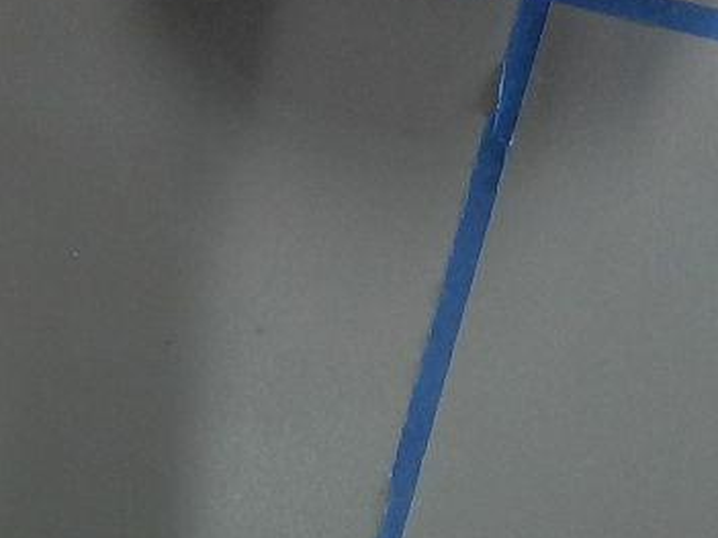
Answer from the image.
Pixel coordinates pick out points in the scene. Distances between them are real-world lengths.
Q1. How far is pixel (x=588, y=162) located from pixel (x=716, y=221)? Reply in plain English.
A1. The straight-line distance between pixel (x=588, y=162) and pixel (x=716, y=221) is 4.9cm.

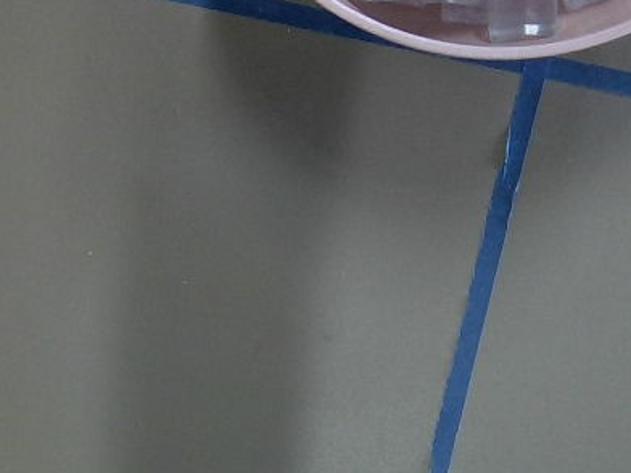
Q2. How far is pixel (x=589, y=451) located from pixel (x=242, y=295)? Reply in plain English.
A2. The straight-line distance between pixel (x=589, y=451) and pixel (x=242, y=295) is 17.5cm.

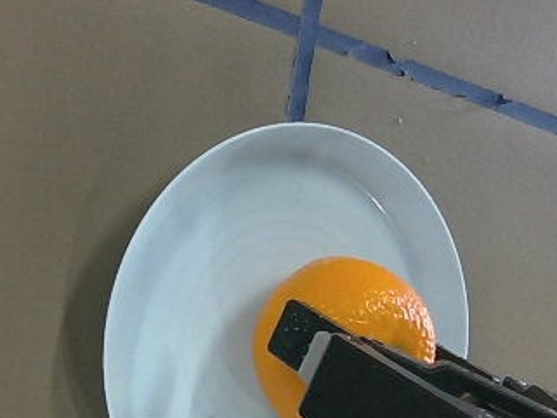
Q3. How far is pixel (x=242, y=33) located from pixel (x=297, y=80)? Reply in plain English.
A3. The straight-line distance between pixel (x=242, y=33) and pixel (x=297, y=80) is 3.4cm.

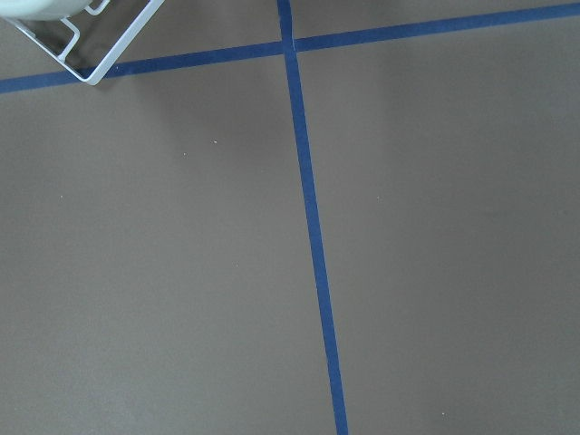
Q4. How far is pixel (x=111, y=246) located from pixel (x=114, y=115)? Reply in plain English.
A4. The straight-line distance between pixel (x=111, y=246) and pixel (x=114, y=115) is 10.2cm.

